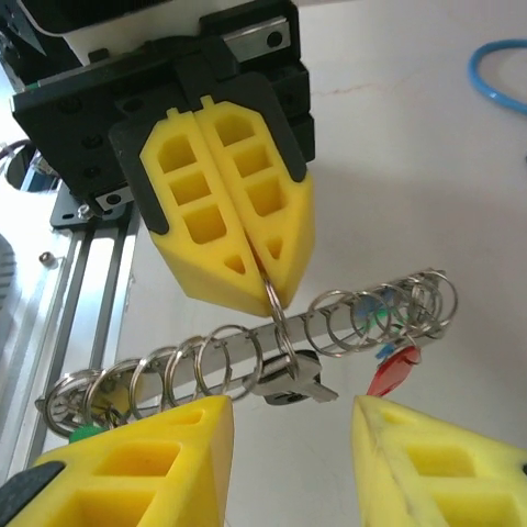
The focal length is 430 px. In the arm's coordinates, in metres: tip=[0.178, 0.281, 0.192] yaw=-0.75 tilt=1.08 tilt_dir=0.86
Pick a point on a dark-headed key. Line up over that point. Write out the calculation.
Dark-headed key: at (294, 387)
Spot straight below the gripper: (312, 506)
Error right in the picture: about -0.001 m
Error up in the picture: about 0.018 m
Picture right, in the arm's axes = (cos(yaw), sin(yaw)) = (cos(-0.75), sin(-0.75)) = (0.732, -0.682)
Picture up, in the arm's axes = (-sin(yaw), cos(yaw)) = (0.682, 0.732)
Move = error right * picture right + error up * picture up = -0.001 * (0.732, -0.682) + 0.018 * (0.682, 0.732) = (0.012, 0.014) m
New position = tip + move = (0.178, 0.281) + (0.012, 0.014) = (0.190, 0.295) m
Length of the move = sqrt(0.012^2 + 0.014^2) = 0.018 m
Lined up before moving (within 0.02 m)? 0.018 < 0.02, so yes
